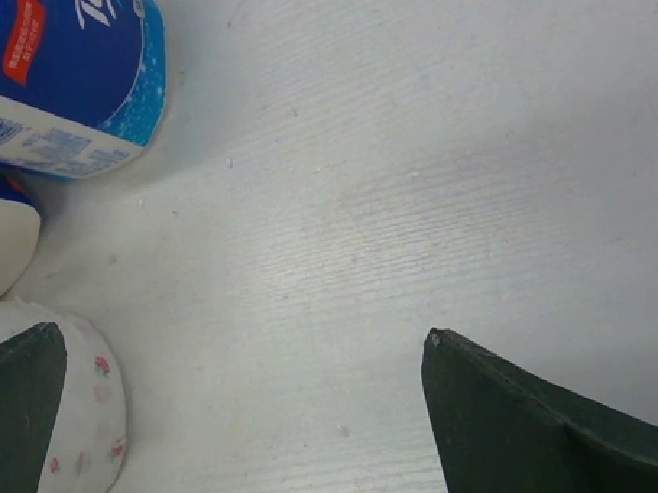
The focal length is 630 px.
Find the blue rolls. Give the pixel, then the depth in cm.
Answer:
(38, 31), 22.3 cm

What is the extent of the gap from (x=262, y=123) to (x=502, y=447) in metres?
0.215

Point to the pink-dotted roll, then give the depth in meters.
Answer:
(78,406), 0.274 meters

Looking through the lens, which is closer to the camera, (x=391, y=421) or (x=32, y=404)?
(x=32, y=404)

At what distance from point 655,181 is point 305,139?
137 mm

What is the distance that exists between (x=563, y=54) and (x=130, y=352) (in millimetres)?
233

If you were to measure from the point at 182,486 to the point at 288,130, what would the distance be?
17.5 cm

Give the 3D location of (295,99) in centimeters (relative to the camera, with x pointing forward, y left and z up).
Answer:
(28.7, 1.6, 6.7)

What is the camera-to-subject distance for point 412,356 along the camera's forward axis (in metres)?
0.260

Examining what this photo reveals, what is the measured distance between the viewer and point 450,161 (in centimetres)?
26.2

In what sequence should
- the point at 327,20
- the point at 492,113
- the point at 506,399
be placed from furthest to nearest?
the point at 327,20 → the point at 492,113 → the point at 506,399

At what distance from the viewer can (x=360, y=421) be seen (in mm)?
266

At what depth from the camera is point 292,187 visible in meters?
0.284

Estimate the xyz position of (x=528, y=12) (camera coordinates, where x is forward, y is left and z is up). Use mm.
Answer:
(257, -77, 91)

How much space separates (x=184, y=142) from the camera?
1.002 feet

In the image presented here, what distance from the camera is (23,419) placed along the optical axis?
0.116 metres

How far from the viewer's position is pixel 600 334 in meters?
0.239

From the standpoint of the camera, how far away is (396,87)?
0.272 meters

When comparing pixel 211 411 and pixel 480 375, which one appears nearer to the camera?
pixel 480 375
